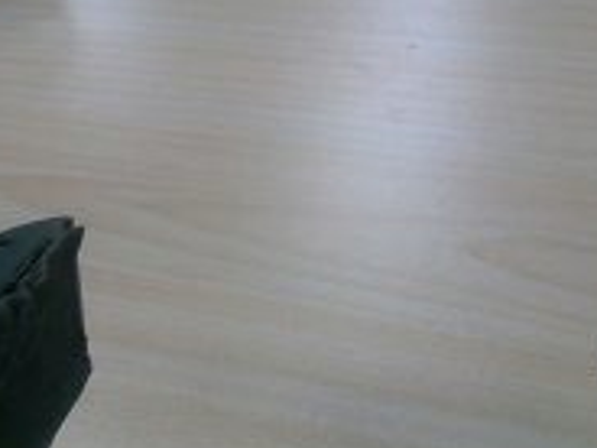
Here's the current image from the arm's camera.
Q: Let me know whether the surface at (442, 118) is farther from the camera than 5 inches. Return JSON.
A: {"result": true}
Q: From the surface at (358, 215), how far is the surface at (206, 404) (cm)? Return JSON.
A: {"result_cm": 7.4}
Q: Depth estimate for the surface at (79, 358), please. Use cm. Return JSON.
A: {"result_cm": 9.2}
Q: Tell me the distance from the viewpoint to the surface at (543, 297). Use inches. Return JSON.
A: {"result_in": 6.9}
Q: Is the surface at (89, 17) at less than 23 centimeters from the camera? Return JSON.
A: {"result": false}
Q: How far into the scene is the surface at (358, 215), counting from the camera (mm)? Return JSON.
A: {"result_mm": 202}
